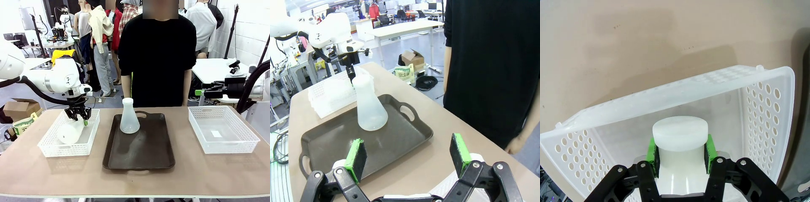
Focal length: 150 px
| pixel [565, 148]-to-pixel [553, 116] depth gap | 0.04 m. |
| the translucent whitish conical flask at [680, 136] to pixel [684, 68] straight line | 0.07 m. |
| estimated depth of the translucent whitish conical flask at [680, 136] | 0.13 m. |
